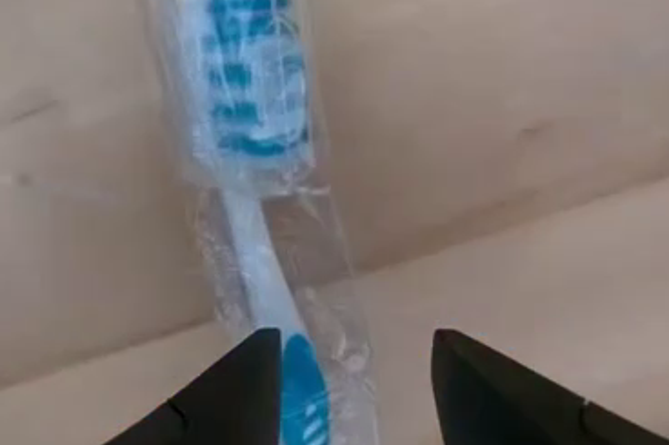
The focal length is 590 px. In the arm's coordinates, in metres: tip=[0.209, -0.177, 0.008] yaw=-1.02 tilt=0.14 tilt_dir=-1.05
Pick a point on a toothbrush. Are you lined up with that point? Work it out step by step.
Toothbrush: pixel (242, 80)
Where the gripper would land: (341, 314)
Offset right in the image ≈ -0.019 m
Offset up in the image ≈ 0.049 m
Image right, in the arm's axes = (cos(yaw), sin(yaw)) = (cos(-1.02), sin(-1.02)) = (0.523, -0.852)
Image up, in the arm's axes = (-sin(yaw), cos(yaw)) = (0.852, 0.523)
Move = offset right · image right + offset up · image up = -0.019 · (0.523, -0.852) + 0.049 · (0.852, 0.523) = (0.032, 0.042) m
Goal = tip + move = (0.209, -0.177) + (0.032, 0.042) = (0.241, -0.135) m
Distance to move = √(0.032² + 0.042²) = 0.053 m
Lined up (within 0.02 m)? 0.053 ≥ 0.02, so no
